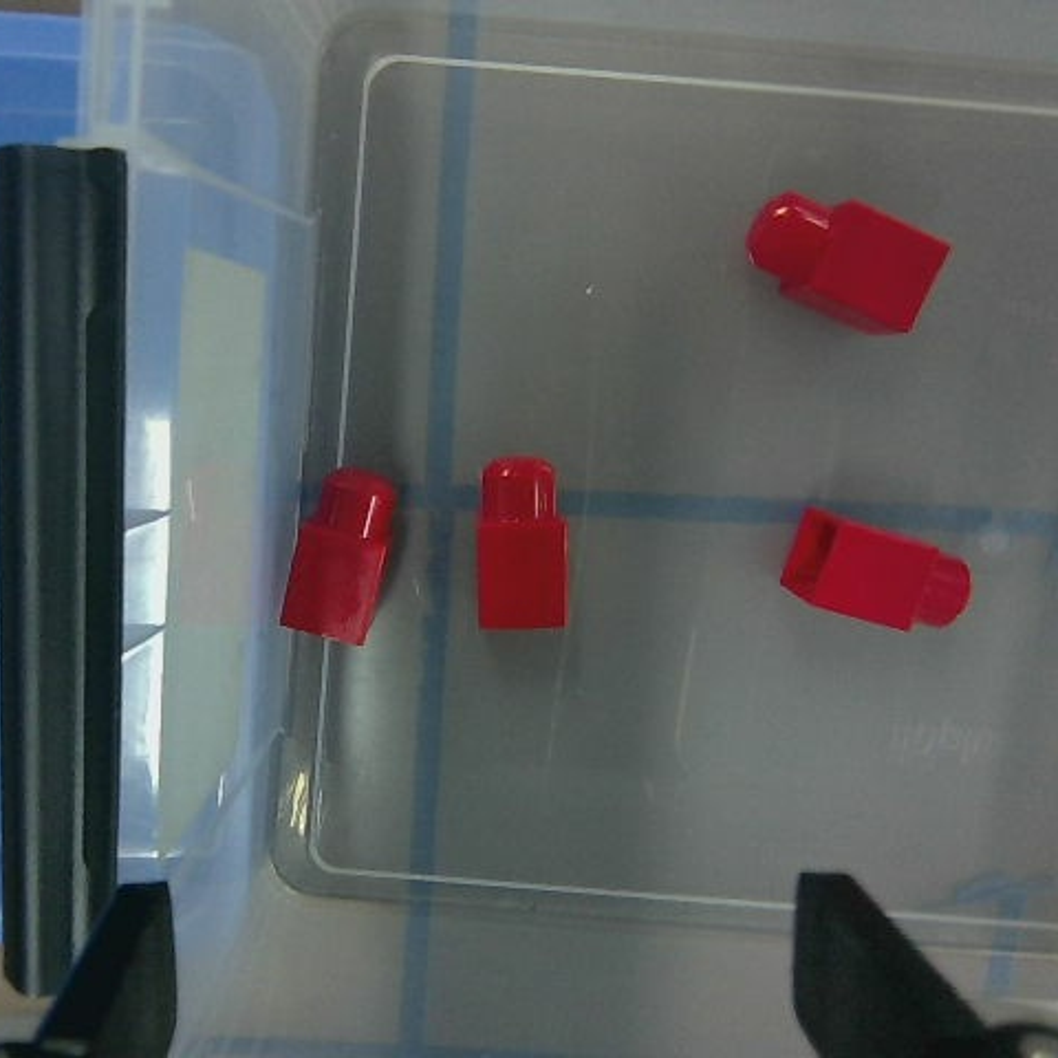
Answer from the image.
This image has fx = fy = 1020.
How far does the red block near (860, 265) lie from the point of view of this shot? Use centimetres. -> 33.1 centimetres
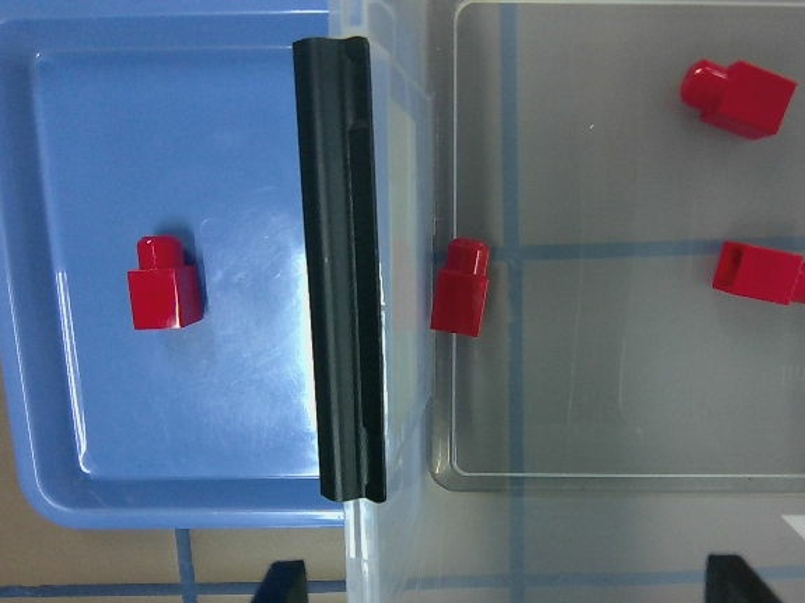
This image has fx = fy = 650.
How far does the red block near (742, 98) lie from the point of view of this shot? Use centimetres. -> 37.0 centimetres
